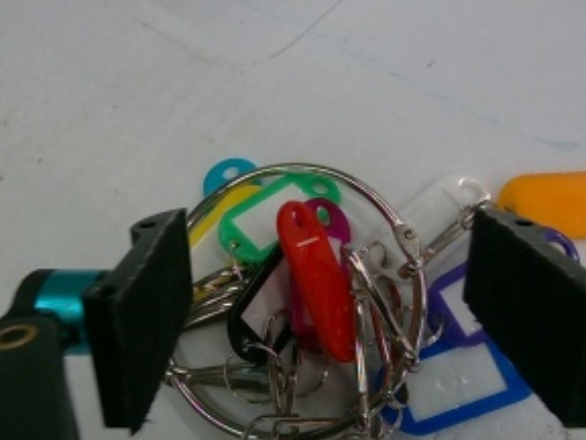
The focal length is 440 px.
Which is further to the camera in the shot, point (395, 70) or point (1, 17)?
point (1, 17)

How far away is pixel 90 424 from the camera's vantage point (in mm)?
131

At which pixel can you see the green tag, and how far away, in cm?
[263,223], 13.9 cm

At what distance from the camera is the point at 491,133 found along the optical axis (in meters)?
0.163

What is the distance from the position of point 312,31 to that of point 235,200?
0.305ft

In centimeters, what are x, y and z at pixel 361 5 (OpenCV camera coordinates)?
(3.1, -9.7, 20.1)

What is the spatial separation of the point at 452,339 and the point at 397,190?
5.4cm

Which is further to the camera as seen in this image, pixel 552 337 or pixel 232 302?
pixel 232 302

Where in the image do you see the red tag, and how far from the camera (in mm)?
[318,278], 118 mm

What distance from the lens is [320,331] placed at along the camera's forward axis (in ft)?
0.385

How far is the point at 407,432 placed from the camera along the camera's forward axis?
12.0 centimetres

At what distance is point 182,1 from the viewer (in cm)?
21.6

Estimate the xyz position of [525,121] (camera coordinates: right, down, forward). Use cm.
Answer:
(8.5, -3.6, 16.3)

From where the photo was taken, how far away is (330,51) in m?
0.189

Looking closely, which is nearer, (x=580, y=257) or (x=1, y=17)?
(x=580, y=257)

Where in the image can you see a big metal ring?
(310,304)

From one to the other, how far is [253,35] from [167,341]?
0.157m

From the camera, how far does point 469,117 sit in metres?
0.167

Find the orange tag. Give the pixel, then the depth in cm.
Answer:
(576, 202), 14.0 cm

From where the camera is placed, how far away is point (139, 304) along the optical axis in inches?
2.81

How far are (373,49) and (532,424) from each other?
14.7 cm
